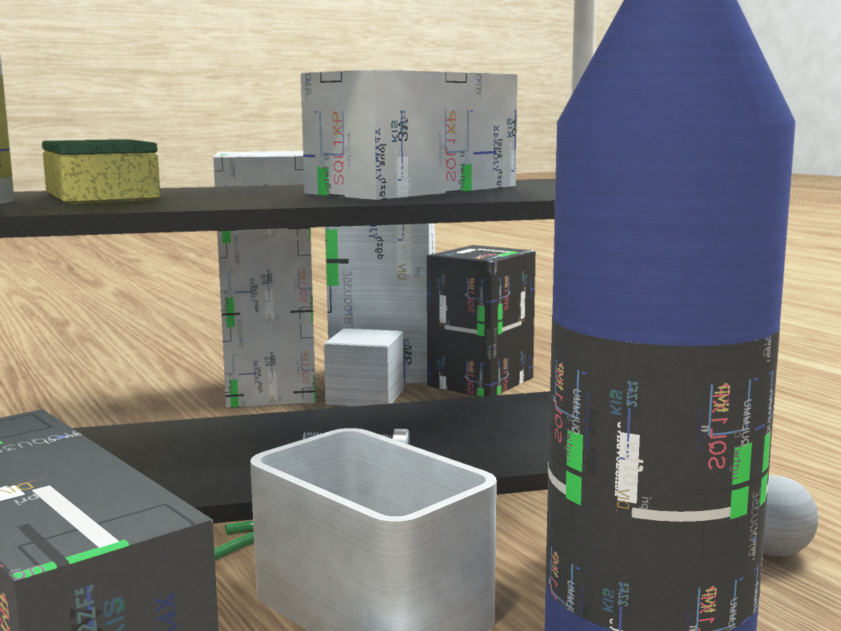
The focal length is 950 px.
**Find the distance between the box at (480, 319) and the camera. Measure in centimetres. Reply in plain English.**
The box at (480, 319) has a depth from the camera of 78.9cm.

**So how far away from us is the bin at (367, 550) in this picture? Measure in centimetres. Reply in plain English.**
Measured from the camera, the bin at (367, 550) is 40.4cm away.

**The point at (662, 378) and the sponge at (101, 170): which is further from the camera? Reply in plain English.**
Between the point at (662, 378) and the sponge at (101, 170), the more distant from the lens is the sponge at (101, 170).

**depth check: the point at (820, 218) beyond the point at (409, 137)? Write 1 for yes and 0 for no.**
1

**In this image, which is closer: the point at (639, 265) or the point at (774, 520)? Reply in plain English.**
In the depth comparison of the point at (639, 265) and the point at (774, 520), the closer one is the point at (639, 265).

**How far apart, point to point, are the bin at (367, 550) and the box at (480, 319)? Measure in centimetres. Reply in plain English.**
The vector from the bin at (367, 550) to the box at (480, 319) has a length of 40.4cm.

**The point at (682, 629) to the sponge at (101, 170), how far? Measure in centimetres. Reply in plain English.**
The direct distance between the point at (682, 629) and the sponge at (101, 170) works out to 40.8cm.

